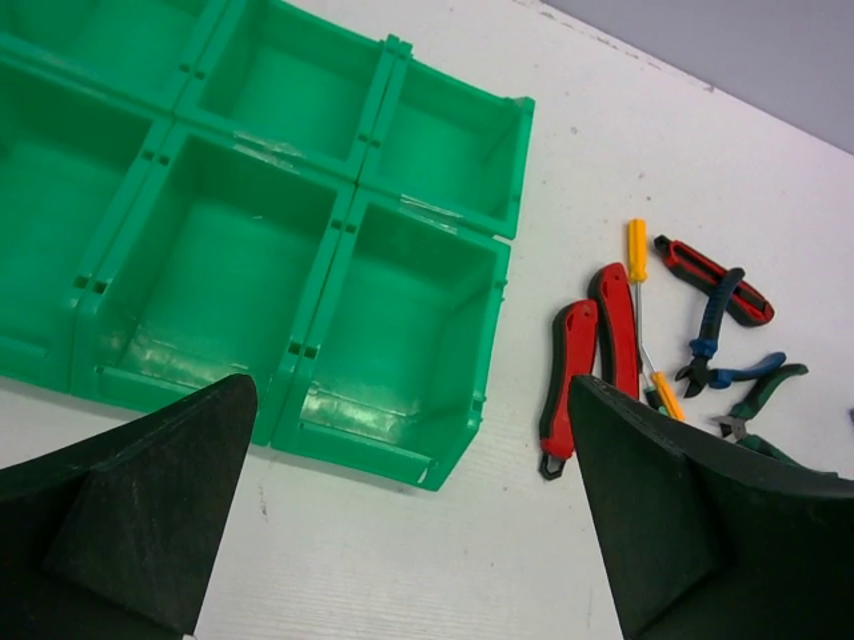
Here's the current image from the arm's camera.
Q1. If this photo were printed and then turned round through a full circle, which side would the red-and-black tool handle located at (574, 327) be on, right or left?
A1. right

Q2. Within the frame, could more equal-width items be lined up side by side to the left of the red-and-black tool handle than to its right?
A2. yes

